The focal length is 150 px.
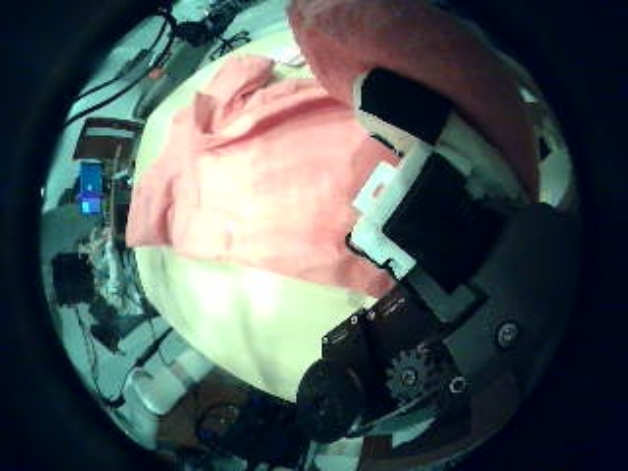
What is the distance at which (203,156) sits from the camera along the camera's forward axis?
0.525 feet

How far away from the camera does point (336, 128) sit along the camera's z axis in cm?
12.5

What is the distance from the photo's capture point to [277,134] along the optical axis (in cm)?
13.8

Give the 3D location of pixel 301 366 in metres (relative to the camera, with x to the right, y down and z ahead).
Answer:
(-0.012, 0.208, 0.178)

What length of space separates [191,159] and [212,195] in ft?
0.264

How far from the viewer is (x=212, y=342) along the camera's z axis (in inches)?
9.51

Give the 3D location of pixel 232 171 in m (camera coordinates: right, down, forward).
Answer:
(-0.088, -0.069, 0.152)

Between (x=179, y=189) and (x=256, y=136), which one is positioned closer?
(x=256, y=136)

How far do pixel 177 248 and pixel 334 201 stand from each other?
0.765ft

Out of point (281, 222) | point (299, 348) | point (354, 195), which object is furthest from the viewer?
point (299, 348)

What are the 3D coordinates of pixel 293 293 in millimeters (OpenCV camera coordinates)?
(-18, 71, 162)

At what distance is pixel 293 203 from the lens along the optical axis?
5.81 inches

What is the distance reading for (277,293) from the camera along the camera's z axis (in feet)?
0.552

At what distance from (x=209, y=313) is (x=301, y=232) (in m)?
0.247

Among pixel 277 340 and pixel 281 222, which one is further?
pixel 277 340

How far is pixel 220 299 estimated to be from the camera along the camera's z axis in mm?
203

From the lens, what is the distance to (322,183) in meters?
0.137

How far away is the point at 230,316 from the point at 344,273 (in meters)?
0.199

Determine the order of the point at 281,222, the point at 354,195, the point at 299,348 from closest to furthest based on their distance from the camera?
the point at 354,195
the point at 281,222
the point at 299,348

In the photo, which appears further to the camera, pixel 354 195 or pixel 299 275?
pixel 299 275

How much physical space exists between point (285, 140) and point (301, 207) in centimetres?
7.2

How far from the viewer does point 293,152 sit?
137 mm

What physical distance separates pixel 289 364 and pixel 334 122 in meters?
0.329
